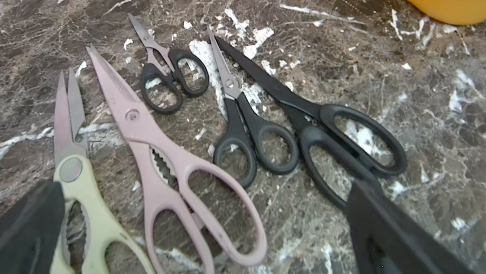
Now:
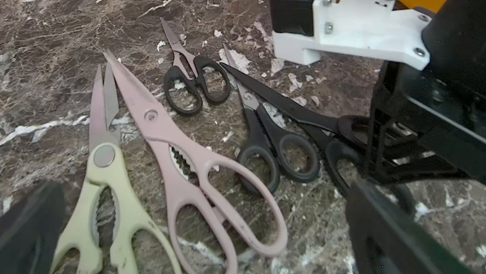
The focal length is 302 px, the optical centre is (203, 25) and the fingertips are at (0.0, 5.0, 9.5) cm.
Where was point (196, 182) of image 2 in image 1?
[175, 185]
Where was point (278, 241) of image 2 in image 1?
[258, 245]
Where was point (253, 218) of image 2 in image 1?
[229, 217]
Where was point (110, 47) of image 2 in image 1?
[74, 51]
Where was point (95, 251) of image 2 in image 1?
[66, 271]
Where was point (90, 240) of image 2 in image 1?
[61, 259]
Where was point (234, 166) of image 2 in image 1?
[206, 166]
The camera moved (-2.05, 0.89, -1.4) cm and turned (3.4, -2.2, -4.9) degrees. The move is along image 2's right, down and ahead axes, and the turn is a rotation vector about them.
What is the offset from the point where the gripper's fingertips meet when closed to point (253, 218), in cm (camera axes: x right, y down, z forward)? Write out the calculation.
Match in image 1: (229, 217)
Lens distortion: small
Corrected for the turn = (229, 217) rotated by (-3.4, 2.2, 4.9) degrees = (224, 246)
Disparity in x = 224 - 253 = -29 px
Pixels from centre = 224 - 203 = 21 px
Depth = (focal length × move right - pixels from centre × move ahead) / disparity = (302 × (-2.05) - 21 × (-1.4)) / (-29) = (-619.1 - (-29.4)) / (-29) = -589.7 / (-29) = 20.3 cm
Right of the camera ≈ 3.4 cm
Down from the camera ≈ 12.2 cm
From the fingertips = (right, down, depth) - fingertips = (3.4, 12.2, 20.3) - (0.0, 5.0, 9.5) = (3.4, 7.2, 10.8) cm
Between the fingers? no
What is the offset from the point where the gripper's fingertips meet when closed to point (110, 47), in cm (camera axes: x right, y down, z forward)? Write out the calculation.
Match in image 1: (74, 51)
Lens distortion: small
Corrected for the turn = (74, 51) rotated by (-3.4, 2.2, 4.9) degrees = (84, 58)
Disparity in x = 84 - 110 = -26 px
Pixels from centre = 84 - 203 = -119 px
Depth = (focal length × move right - pixels from centre × move ahead) / disparity = (302 × (-2.05) - (-119) × (-1.4)) / (-26) = (-619.1 - 166.6) / (-26) = -785.7 / (-26) = 30.2 cm
Right of the camera = (x - centre x) × depth / focal length = (110 - 203) × 30.2 / 302 = -9.3 cm
Down from the camera = (y - centre y) × depth / focal length = (47 - 25) × 30.2 / 302 = 2.2 cm
From the fingertips = (right, down, depth) - fingertips = (-9.3, 2.2, 30.2) - (0.0, 5.0, 9.5) = (-9.3, -2.8, 20.7) cm
Between the fingers? no
